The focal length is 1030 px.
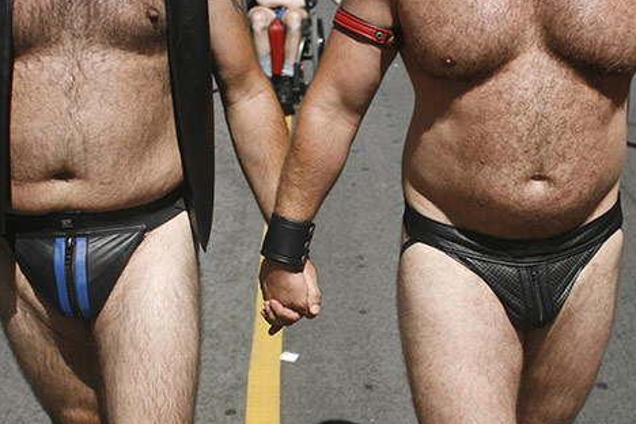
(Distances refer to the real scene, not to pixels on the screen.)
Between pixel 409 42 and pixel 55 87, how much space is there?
0.96 metres

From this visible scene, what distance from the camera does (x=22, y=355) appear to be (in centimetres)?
303

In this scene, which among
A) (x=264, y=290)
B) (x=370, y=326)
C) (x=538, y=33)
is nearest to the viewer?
(x=538, y=33)

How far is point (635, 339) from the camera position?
5.15 metres

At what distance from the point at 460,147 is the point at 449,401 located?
68 cm

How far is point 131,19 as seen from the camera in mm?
2748

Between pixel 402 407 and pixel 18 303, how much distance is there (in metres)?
2.05

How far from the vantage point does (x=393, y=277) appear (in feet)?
19.4

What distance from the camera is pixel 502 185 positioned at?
9.11 ft

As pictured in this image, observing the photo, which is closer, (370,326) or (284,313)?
(284,313)

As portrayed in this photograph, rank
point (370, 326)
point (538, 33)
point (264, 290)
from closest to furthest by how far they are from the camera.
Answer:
point (538, 33)
point (264, 290)
point (370, 326)

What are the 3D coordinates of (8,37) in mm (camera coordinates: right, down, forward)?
(-803, -454, 2656)

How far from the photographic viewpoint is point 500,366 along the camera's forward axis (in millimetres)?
2752

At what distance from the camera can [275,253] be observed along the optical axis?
9.75ft

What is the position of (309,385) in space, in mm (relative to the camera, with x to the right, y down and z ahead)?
(-40, 793, 4683)

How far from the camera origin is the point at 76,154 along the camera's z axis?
2808mm

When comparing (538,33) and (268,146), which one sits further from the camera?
(268,146)

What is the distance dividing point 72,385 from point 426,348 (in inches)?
42.4

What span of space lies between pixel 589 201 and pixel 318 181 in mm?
750

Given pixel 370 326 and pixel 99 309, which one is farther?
pixel 370 326

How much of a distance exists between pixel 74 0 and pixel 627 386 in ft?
10.4

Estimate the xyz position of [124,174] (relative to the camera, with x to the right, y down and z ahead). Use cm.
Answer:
(-54, -10, 287)

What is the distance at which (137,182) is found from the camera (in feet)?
9.50
